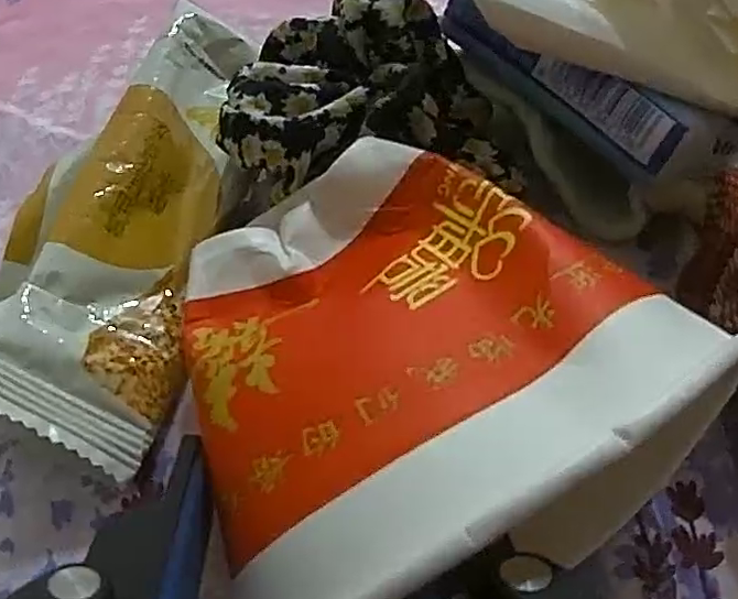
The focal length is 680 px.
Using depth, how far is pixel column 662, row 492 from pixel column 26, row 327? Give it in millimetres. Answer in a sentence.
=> Pixel column 662, row 492 and pixel column 26, row 327 are 129mm apart.
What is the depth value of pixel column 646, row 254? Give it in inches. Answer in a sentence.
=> From the lens, pixel column 646, row 254 is about 6.1in away.
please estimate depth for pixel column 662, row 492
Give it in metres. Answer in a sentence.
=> The estimated depth of pixel column 662, row 492 from the camera is 0.119m.
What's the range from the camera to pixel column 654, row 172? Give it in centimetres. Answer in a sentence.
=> Seen from the camera, pixel column 654, row 172 lies at a depth of 13.0cm.
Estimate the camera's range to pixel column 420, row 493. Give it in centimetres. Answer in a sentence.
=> Looking through the camera, pixel column 420, row 493 is about 8.3cm away.
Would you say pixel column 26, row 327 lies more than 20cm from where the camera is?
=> no
